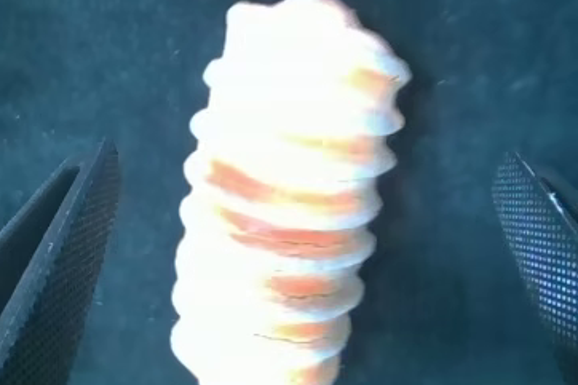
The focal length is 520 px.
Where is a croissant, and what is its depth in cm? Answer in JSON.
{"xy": [305, 79], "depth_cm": 13.9}
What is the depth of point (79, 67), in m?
0.181
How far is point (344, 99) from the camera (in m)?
0.139
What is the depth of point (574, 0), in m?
0.149
